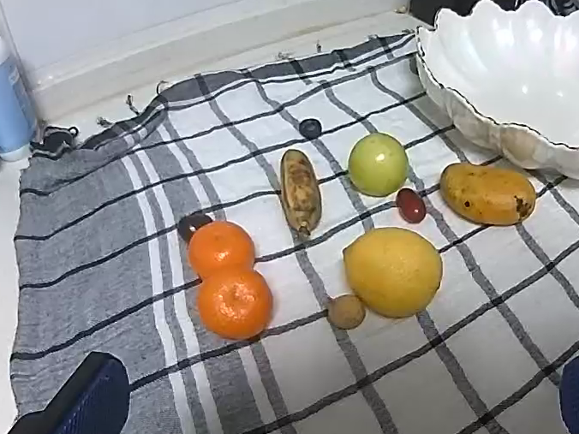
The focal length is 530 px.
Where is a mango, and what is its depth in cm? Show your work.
Position in the image: (488, 193)
Opposite edges: (440, 191), (535, 201)
Span in pixels = sqrt((535 - 440)^2 + (201 - 191)^2) = 96 px
True span: about 7.3 cm
Depth = focal length * true span / span in pixels = 530 * 7.3 / 96 = 40.3 cm
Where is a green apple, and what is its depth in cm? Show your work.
Position in the image: (377, 163)
Opposite edges: (355, 143), (400, 188)
Span in pixels = sqrt((400 - 355)^2 + (188 - 143)^2) = 64 px
True span: about 4.9 cm
Depth = focal length * true span / span in pixels = 530 * 4.9 / 64 = 40.6 cm
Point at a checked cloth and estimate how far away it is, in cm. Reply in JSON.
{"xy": [437, 396], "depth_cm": 29.5}
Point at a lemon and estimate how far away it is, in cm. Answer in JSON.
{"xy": [394, 272], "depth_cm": 31.2}
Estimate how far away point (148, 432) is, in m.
0.279
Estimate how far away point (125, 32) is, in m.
0.545
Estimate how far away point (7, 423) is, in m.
0.280
